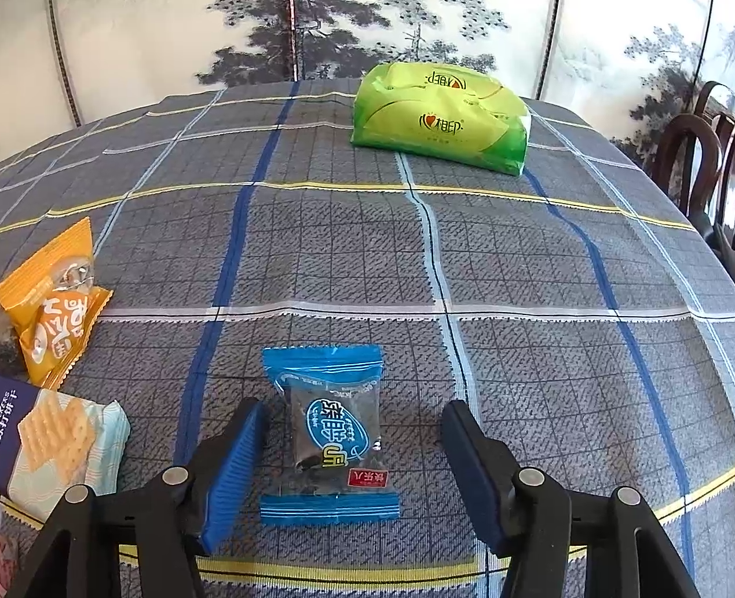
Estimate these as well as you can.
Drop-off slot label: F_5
Query: The green tissue pack at <439, 118> is how far from the camera? (Unit: metres)
Result: approx. 0.230 m
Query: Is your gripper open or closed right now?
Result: It is open.
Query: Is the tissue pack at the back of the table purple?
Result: No, the tissue pack is green.
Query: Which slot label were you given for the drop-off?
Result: F_5
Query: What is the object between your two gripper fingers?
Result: A small blue-and-clear snack packet.
Query: Is the spot at pixel <100, 470> nearer to the camera than the orange packet at <54, 304>, or the other way round?
Result: the spot at pixel <100, 470>
